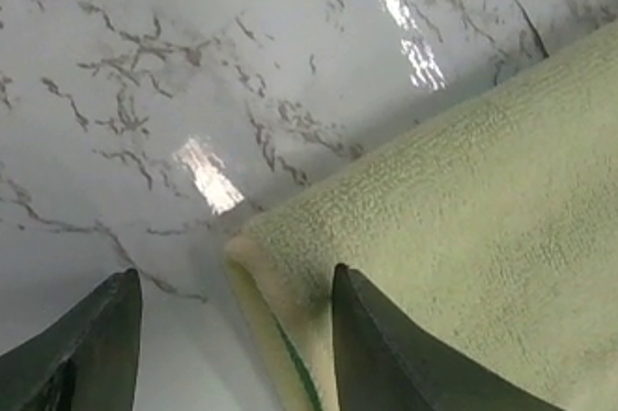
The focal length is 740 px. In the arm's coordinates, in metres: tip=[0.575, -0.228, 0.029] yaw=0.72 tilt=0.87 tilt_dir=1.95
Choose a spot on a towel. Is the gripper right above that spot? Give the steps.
Towel: at (605, 225)
Where the gripper would land: (220, 275)
Gap right in the image ≈ 0.104 m
Gap up in the image ≈ 0.007 m
Image right, in the arm's axes = (cos(yaw), sin(yaw)) = (cos(0.72), sin(0.72)) = (0.752, 0.659)
Image up, in the arm's axes = (-sin(yaw), cos(yaw)) = (-0.659, 0.752)
Move = gap right × image right + gap up × image up = 0.104 × (0.752, 0.659) + 0.007 × (-0.659, 0.752) = (0.074, 0.074) m
New position = tip + move = (0.575, -0.228) + (0.074, 0.074) = (0.649, -0.154) m
Distance to move = √(0.074² + 0.074²) = 0.105 m
Lined up (within 0.02 m)? 0.105 ≥ 0.02, so no
